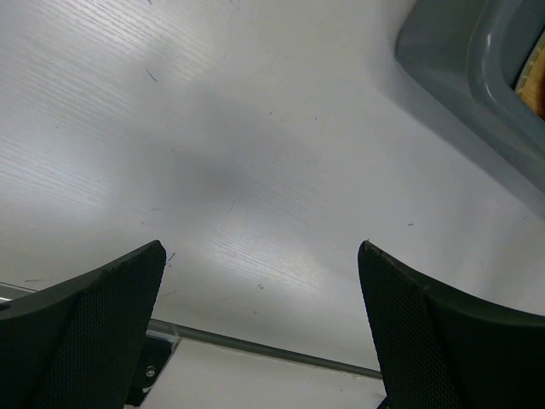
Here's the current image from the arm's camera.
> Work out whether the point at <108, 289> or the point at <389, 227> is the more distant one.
That's the point at <389, 227>.
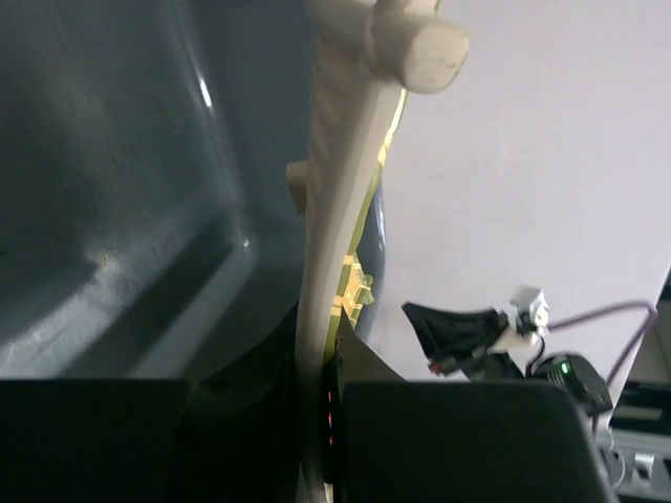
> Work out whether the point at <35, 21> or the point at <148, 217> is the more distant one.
That's the point at <148, 217>.
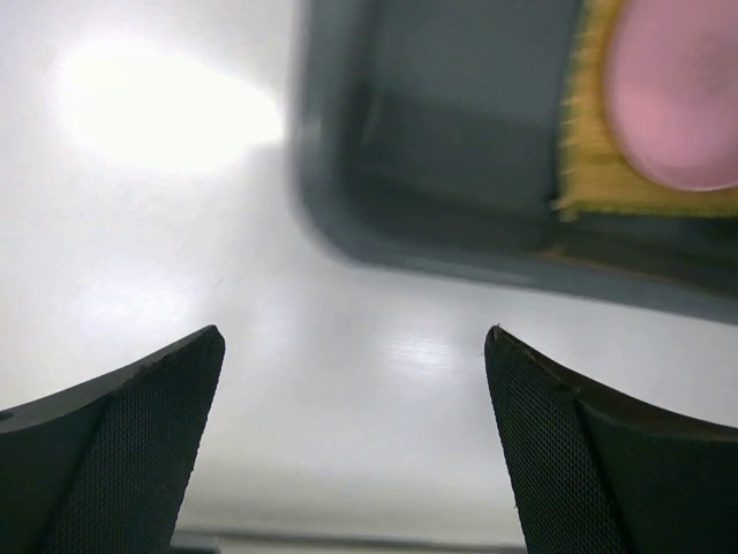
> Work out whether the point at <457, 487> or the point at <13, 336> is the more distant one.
That's the point at <457, 487>.
